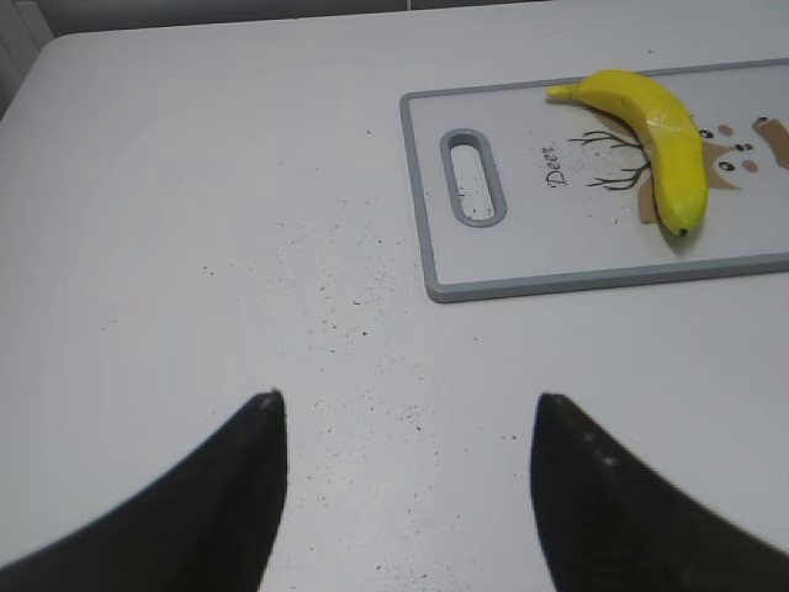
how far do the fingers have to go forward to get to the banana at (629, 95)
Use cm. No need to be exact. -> 40 centimetres
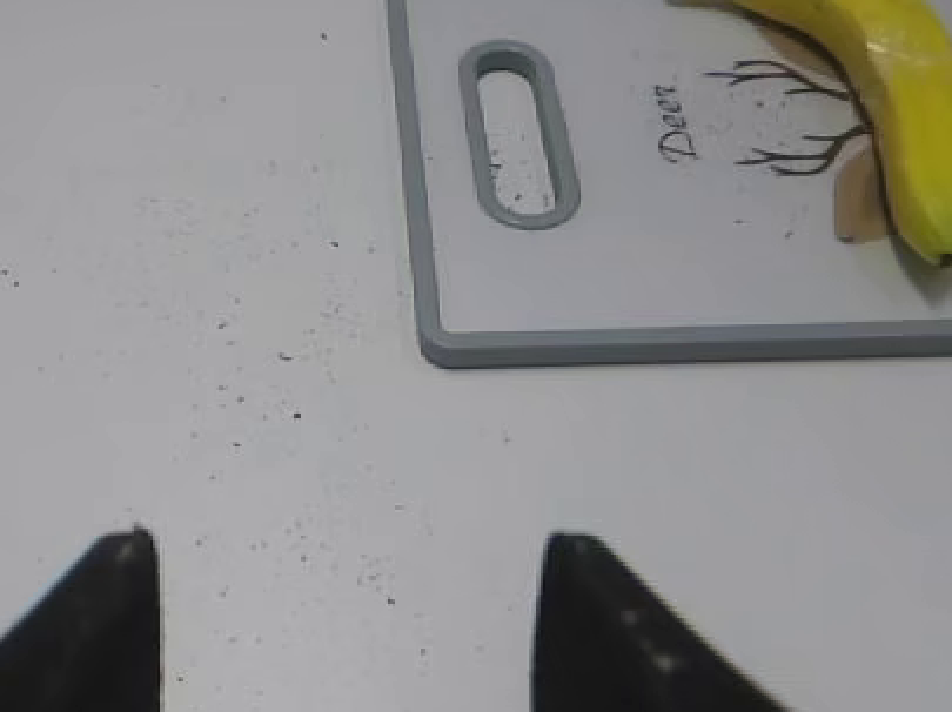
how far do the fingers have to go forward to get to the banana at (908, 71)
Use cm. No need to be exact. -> 34 centimetres
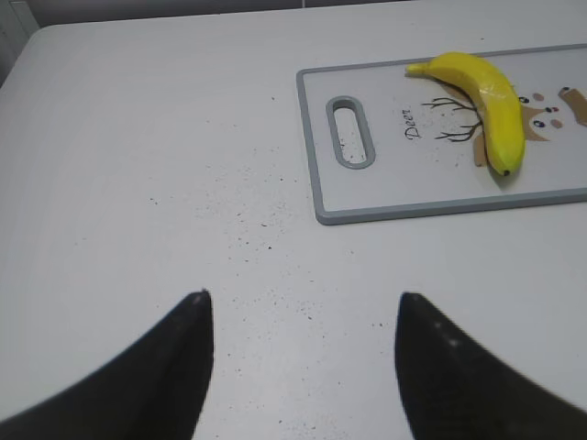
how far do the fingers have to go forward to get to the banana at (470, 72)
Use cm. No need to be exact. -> 39 centimetres
